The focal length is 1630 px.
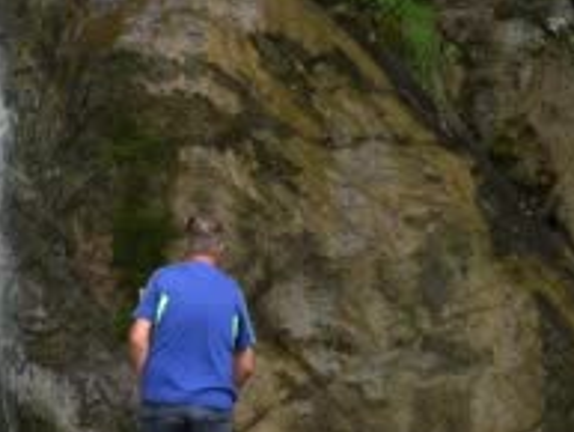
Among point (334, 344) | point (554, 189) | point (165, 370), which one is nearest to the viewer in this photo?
point (165, 370)

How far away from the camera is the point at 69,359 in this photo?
10554 millimetres

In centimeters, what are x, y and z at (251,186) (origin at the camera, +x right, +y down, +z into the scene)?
(-24, -20, 1098)

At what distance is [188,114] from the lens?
11.1 meters

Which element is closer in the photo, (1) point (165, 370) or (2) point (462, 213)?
(1) point (165, 370)

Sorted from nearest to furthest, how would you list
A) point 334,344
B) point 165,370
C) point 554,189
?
point 165,370
point 334,344
point 554,189

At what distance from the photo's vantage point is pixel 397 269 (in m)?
11.1

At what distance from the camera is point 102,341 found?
10.6 meters

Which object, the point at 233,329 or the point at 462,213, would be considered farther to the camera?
the point at 462,213

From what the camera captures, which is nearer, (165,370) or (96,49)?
(165,370)

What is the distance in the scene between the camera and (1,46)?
12.0 meters

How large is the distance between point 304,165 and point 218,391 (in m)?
4.96

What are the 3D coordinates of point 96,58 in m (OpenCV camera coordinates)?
(-1.34, -1.11, 11.49)

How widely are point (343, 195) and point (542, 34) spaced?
3.12 meters

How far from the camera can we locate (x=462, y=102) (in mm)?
13278

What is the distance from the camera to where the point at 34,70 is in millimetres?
11822

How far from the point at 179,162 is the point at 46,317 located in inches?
53.4

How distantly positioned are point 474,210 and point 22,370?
340 centimetres

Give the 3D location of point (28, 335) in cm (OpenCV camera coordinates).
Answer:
(-171, 79, 1076)

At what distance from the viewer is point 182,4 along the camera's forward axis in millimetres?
11692

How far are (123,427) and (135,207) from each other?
1485 mm

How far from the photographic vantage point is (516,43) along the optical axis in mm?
13476

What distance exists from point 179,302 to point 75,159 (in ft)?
16.0
